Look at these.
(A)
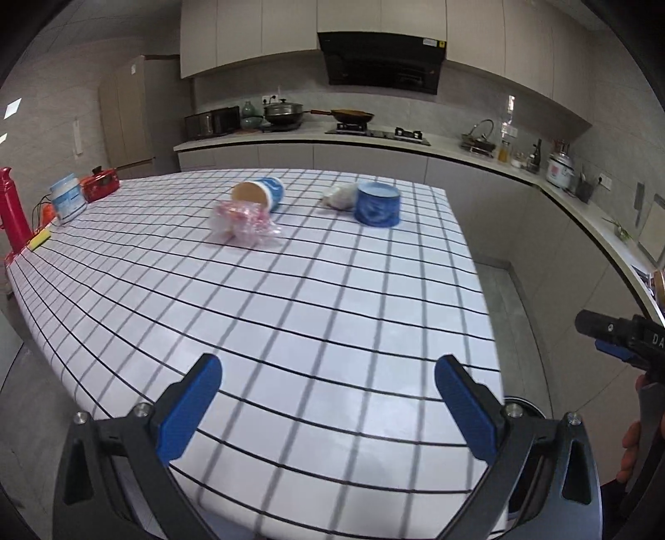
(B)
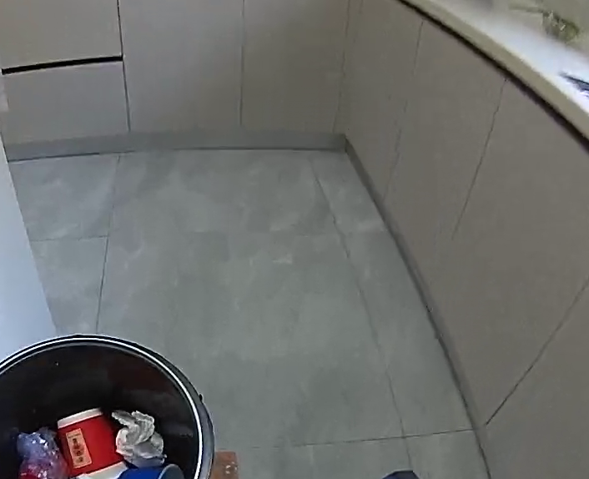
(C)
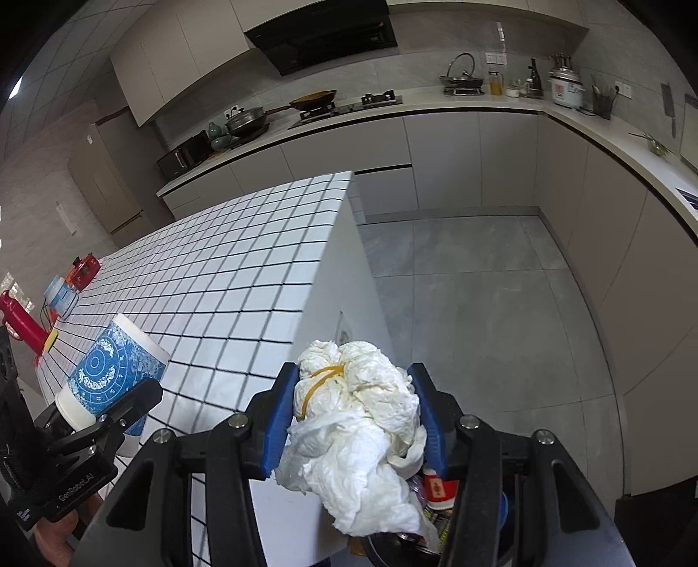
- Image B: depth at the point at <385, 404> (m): 1.260
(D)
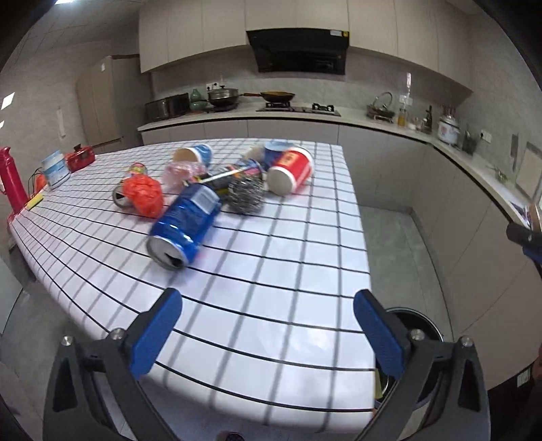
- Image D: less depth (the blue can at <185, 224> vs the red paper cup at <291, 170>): blue can
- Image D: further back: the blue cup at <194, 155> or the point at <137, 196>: blue cup at <194, 155>
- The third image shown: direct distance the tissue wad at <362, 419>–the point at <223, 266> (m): 0.371
